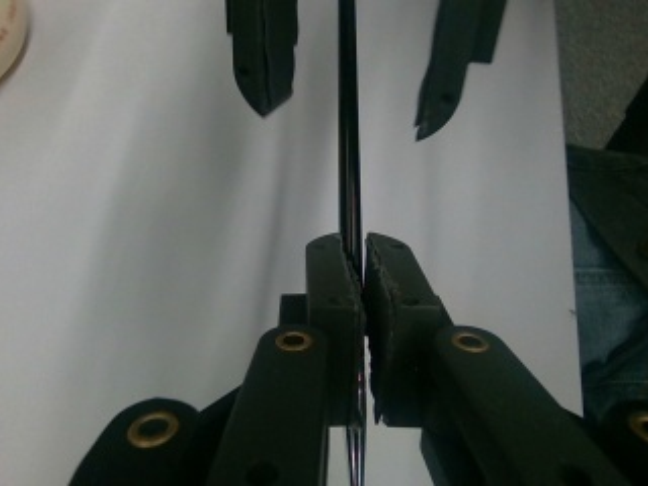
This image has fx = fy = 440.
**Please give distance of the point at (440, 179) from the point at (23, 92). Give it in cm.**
About 23.1 centimeters.

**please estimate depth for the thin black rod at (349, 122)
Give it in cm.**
The thin black rod at (349, 122) sits about 10.5 centimeters away.

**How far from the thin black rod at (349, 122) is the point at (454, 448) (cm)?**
My estimate is 7.3 centimeters.

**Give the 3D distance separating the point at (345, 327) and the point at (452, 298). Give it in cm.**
Straight line: 13.5 centimeters.

